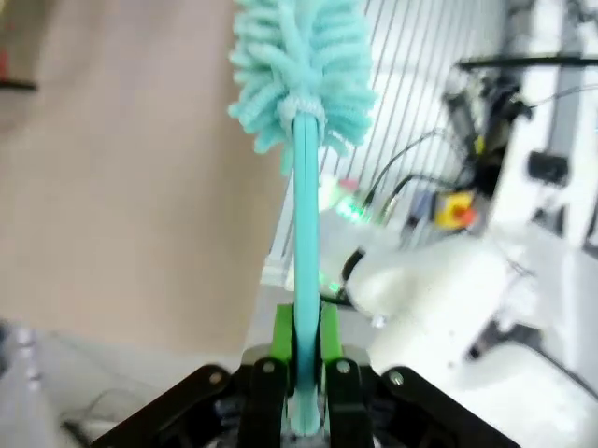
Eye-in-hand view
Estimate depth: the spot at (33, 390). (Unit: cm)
Approximately 130 centimetres.
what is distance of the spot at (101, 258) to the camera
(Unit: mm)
Approximately 443 millimetres.
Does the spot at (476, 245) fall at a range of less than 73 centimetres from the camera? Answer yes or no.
Yes.
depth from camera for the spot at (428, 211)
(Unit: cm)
Approximately 76 centimetres.
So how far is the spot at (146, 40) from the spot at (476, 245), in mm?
Approximately 505 millimetres.
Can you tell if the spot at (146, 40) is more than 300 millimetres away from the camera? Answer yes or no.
Yes.
